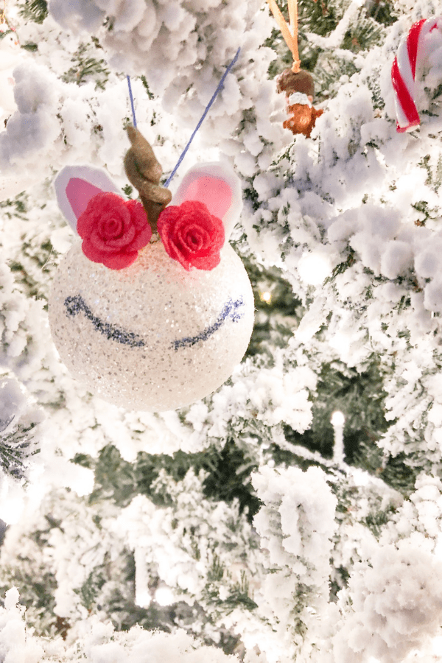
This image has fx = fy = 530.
### Estimate the distance that separates the brown ornament near [302, 118] and the twisted horn near [146, 176]. Measure in m.
Approx. 0.099 m.

### Please compute the straight-line distance between the red rose near [113, 230] and the blue string loop near [203, 117]. Measure in m.
Approx. 0.060 m.

### Measured from the camera, is the twisted horn near [146, 176] farther than the brown ornament near [302, 118]? True or false?
False.

### Checking: how far is the hanging ornament near [151, 283] from my camera right now, in m?
Approx. 0.208 m.

### Any idea how far the hanging ornament near [151, 283] is from point [384, 468], in m?
Approx. 0.237 m.

### How far is point [261, 393] from point [30, 134], in m?
Approx. 0.202 m.

### Does point [30, 134] lie farther from the camera than point [384, 468]? True or false?
False.

### please estimate depth for the red rose near [113, 230]
Measure in m.
Approx. 0.196 m.

